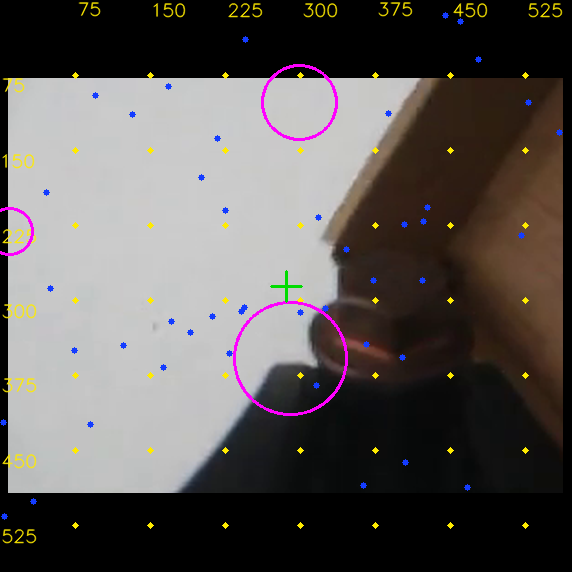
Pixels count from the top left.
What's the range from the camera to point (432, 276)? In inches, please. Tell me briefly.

Roughly 4.4 inches from the viewpoint.

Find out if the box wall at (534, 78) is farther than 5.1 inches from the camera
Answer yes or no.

Yes

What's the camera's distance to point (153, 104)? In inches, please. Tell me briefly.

Depth: 14.0 inches.

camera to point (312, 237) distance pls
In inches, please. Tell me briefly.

Roughly 11.4 inches from the viewpoint.

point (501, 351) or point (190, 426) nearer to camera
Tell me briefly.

Point (501, 351) sits closer.

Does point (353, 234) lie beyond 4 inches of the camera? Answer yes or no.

Yes

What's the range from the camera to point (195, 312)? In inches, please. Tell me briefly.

Roughly 12.9 inches from the viewpoint.

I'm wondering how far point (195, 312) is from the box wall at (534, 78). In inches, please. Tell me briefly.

Close to 6.3 inches.

